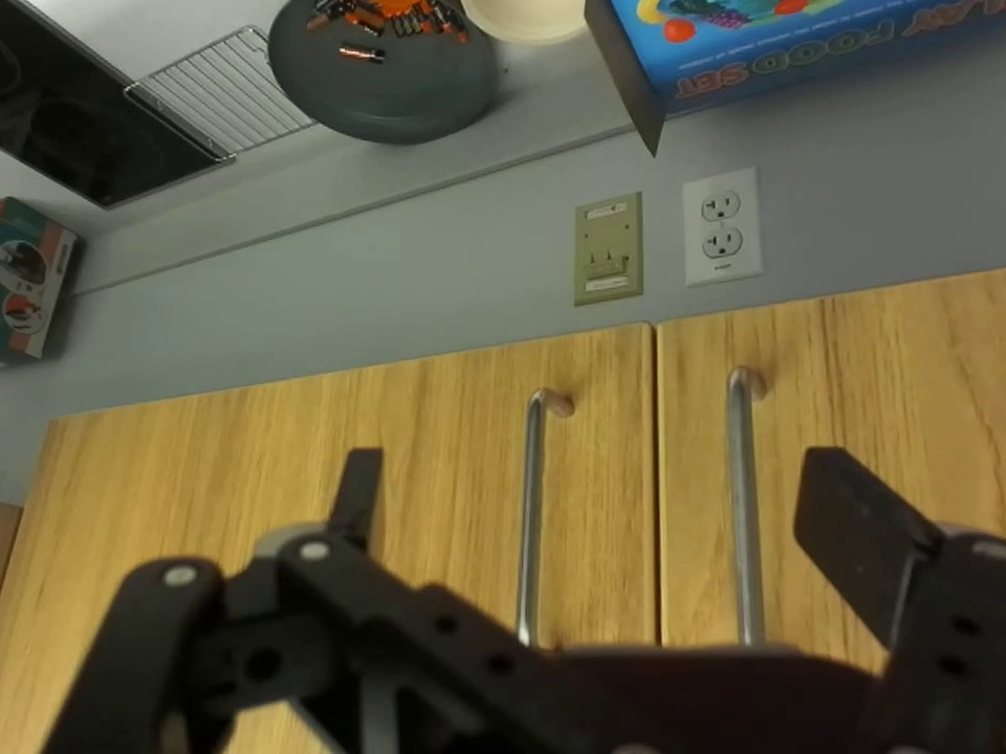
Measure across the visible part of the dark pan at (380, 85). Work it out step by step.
Real span ≈ 26.0 cm
Opposite edges: (271, 61), (495, 92)
Span in pixels = √((495 − 271)² + (92 − 61)²) = 226 px
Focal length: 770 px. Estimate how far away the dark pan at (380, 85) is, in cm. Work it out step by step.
Depth = focal length × real span / span in pixels = 770 × 26.0 / 226 = 88.6 cm
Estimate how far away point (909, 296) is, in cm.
27.4
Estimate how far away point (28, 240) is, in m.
1.265
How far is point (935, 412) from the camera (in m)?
0.257
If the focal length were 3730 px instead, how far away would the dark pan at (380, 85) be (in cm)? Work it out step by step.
Depth = focal length × real span / span in pixels = 3730 × 26.0 / 226 = 429.1 cm
